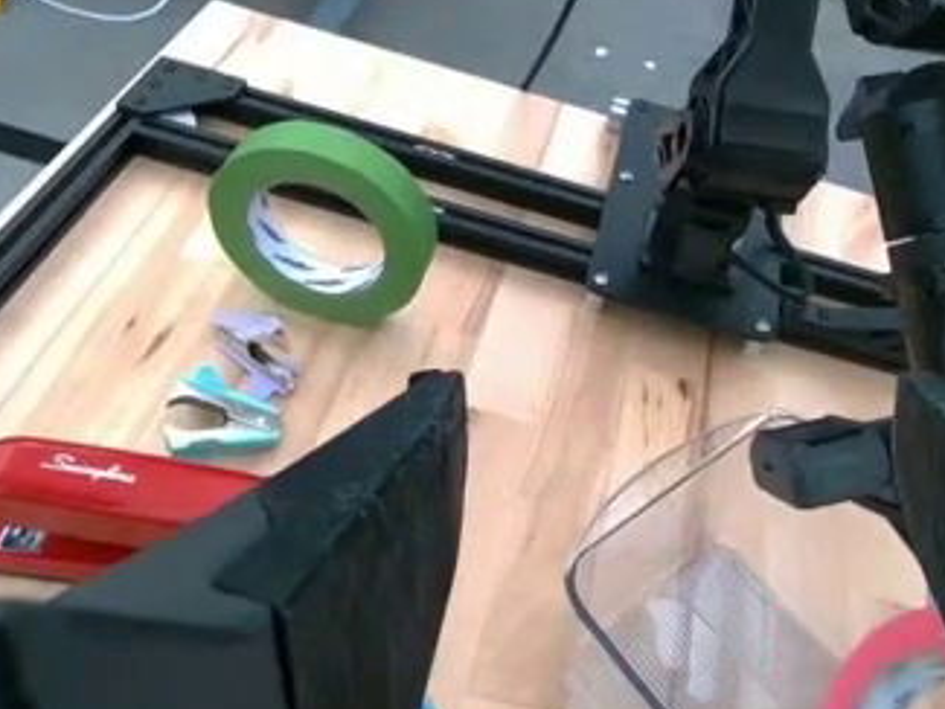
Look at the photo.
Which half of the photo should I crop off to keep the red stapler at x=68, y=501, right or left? right
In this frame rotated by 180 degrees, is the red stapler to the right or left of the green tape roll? right
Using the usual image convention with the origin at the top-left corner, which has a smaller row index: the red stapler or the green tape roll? the green tape roll
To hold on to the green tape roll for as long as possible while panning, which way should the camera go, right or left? left
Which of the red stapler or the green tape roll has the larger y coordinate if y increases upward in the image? the green tape roll
